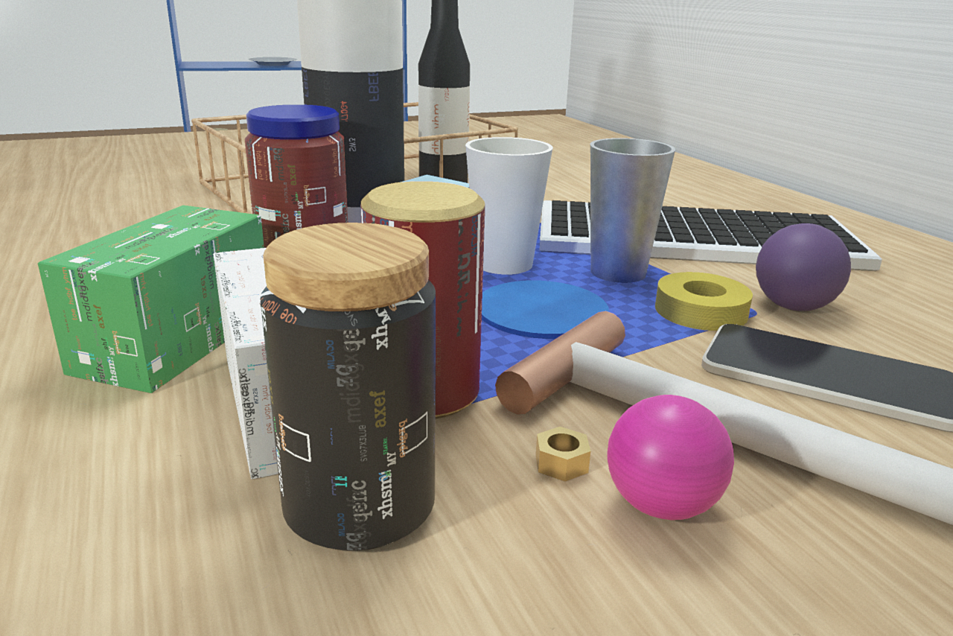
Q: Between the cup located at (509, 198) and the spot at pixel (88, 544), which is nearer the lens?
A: the spot at pixel (88, 544)
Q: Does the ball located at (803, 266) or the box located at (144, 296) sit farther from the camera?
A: The ball lies farther out.
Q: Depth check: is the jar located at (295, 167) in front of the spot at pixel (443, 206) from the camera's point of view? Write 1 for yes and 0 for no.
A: 0
